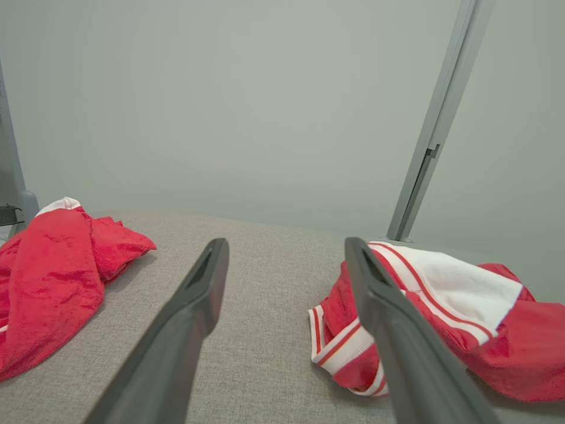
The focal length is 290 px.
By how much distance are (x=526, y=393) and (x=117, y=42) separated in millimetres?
824

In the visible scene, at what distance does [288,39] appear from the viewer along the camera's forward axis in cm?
60.7

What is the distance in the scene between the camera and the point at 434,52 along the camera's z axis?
61.2 cm

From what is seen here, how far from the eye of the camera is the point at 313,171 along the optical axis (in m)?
0.718

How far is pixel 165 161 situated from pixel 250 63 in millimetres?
295

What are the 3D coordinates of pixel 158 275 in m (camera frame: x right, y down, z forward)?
(-0.133, 0.068, 0.315)

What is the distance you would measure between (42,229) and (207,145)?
45.5 centimetres

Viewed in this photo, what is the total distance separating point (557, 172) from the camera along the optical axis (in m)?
0.699

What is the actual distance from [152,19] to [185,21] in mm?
66

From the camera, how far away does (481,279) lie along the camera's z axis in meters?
0.212

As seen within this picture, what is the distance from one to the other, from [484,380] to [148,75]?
743 mm

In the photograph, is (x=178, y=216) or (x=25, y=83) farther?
(x=25, y=83)

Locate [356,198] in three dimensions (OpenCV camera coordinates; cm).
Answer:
(18.8, -3.3, 74.5)

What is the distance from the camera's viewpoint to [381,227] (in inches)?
30.54

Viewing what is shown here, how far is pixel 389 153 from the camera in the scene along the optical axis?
2.289 feet

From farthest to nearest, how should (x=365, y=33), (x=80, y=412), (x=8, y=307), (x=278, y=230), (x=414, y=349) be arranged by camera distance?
(x=365, y=33)
(x=278, y=230)
(x=8, y=307)
(x=80, y=412)
(x=414, y=349)

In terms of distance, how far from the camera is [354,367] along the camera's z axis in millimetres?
191

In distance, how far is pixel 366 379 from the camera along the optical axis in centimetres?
19.3

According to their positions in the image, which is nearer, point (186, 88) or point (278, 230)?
point (278, 230)

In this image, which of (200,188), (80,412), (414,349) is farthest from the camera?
(200,188)

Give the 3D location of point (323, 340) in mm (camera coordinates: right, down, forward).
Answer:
(35, 110, 244)

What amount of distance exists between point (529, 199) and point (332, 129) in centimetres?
55.6
